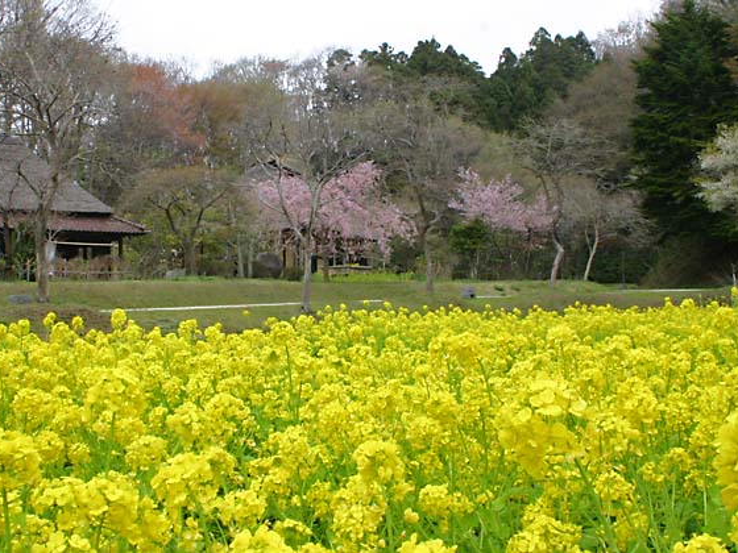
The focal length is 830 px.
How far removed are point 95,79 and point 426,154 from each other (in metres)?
12.3

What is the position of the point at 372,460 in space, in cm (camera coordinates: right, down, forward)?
(1, 56, 253)

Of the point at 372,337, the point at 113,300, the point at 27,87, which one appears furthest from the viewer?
the point at 113,300

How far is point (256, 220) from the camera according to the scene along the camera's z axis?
30961mm

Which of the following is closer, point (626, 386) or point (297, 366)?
point (626, 386)

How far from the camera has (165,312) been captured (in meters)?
16.0

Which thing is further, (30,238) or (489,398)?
(30,238)

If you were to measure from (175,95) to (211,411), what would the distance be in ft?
131

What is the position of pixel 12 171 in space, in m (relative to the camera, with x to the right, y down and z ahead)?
(-12.75, -3.75, 28.68)

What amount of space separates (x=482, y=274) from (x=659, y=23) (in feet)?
41.9

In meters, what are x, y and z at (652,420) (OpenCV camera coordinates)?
(1.14, 0.58, 3.45)

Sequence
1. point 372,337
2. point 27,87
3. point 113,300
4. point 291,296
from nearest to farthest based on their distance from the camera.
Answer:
point 372,337 < point 27,87 < point 113,300 < point 291,296

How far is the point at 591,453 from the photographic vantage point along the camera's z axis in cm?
262

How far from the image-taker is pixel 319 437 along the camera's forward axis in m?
3.82

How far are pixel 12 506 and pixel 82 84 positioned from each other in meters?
19.5

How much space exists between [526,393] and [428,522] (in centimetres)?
72

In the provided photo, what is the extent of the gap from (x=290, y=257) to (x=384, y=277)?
5.56m

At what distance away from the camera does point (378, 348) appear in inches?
373

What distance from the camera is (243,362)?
5.42 metres

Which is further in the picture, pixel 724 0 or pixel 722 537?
pixel 724 0

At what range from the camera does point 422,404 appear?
3797 mm

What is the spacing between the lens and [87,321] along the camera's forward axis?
12.5 meters

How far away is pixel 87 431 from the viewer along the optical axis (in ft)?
13.5
